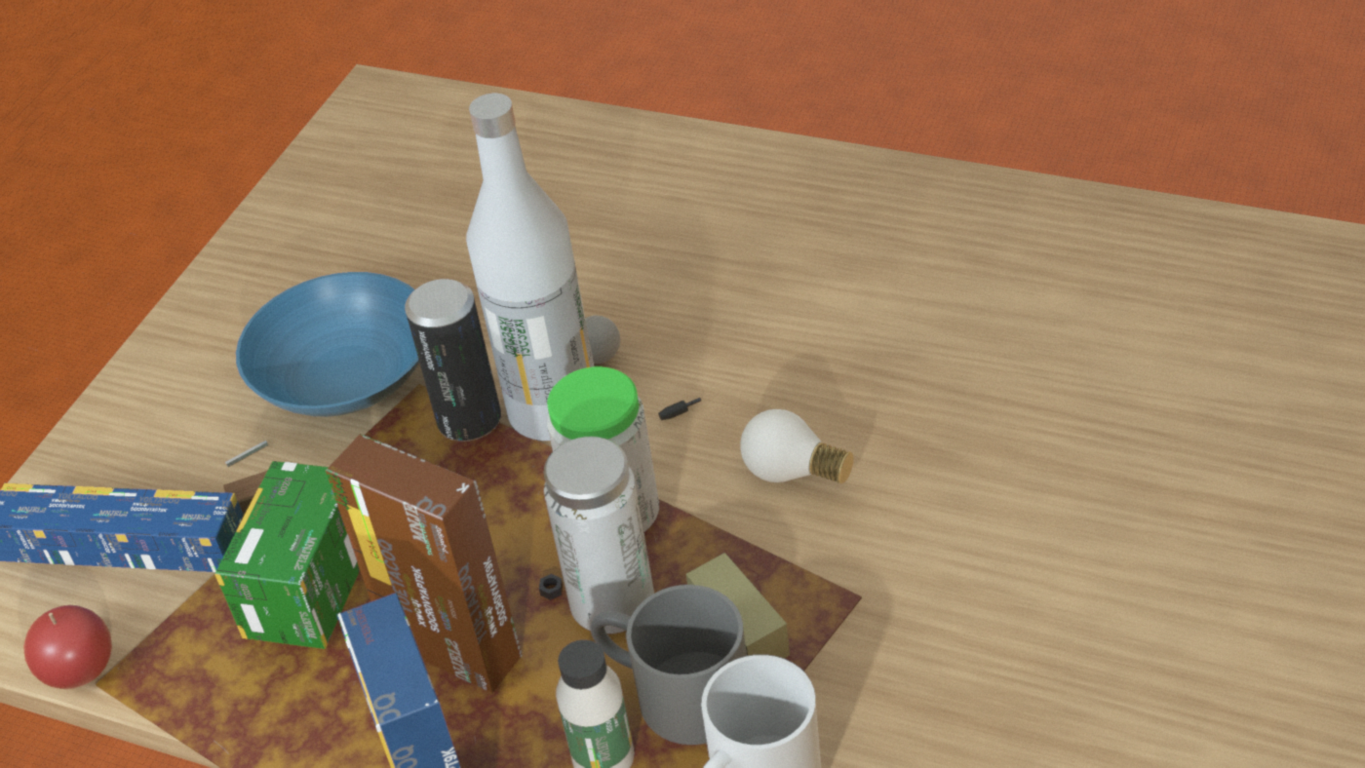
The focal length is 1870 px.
depth of the plug at (677,409) (meters): 1.49
camera range to the box at (116,526) (meters): 1.41
the ball at (603,338) vs the bottle at (593,709) nearer: bottle
